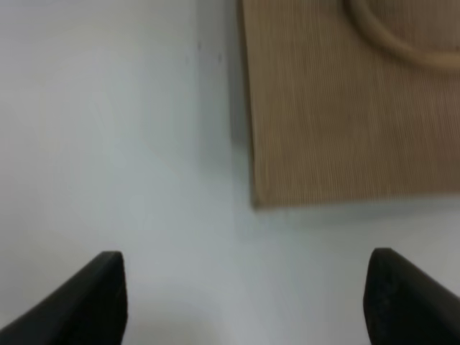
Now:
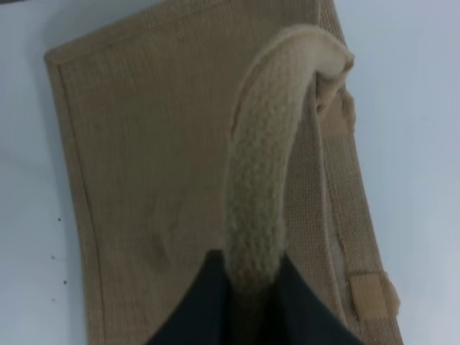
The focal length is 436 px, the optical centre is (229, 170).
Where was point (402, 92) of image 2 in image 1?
out of view
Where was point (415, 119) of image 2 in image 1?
out of view
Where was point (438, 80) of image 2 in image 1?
out of view
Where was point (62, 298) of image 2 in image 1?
[209, 52]
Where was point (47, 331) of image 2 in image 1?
[191, 82]
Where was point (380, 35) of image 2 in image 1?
out of view
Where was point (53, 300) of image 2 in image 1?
[200, 53]
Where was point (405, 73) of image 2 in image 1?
out of view
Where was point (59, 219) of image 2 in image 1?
out of view
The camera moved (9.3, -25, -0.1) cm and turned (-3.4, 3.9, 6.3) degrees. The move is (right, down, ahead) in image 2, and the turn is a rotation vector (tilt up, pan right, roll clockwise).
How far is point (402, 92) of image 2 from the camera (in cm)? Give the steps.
In image 1: out of view, so can't triangulate
Estimated depth: about 32.0 cm
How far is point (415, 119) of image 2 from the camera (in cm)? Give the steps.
In image 1: out of view, so can't triangulate
Estimated depth: about 32.0 cm
